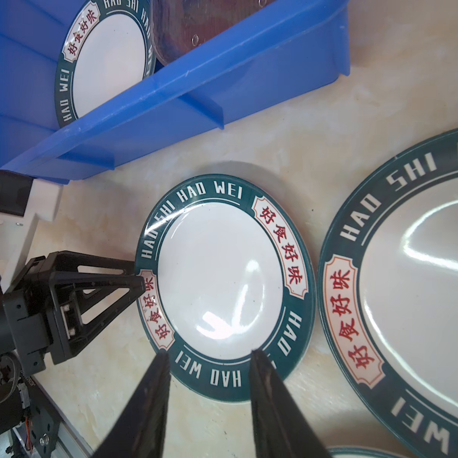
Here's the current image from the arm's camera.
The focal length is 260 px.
- If I want the fingers aimed exactly at the round white plate @ (106, 59), how do I shift them without going forward?
- Left: 121 mm and up: 109 mm
- Q: how far are the fingertips from the blue bin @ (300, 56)?
- Around 161 mm
- Operator question: is the lettered plate @ (223, 266) to the gripper's left in this view? Answer yes or no.
- No
- How far must the jaws travel forward to reach the level of the lettered plate @ (223, 266)?
- Around 131 mm
- Distance of the round white plate @ (106, 59) from the lens?
- Around 315 mm
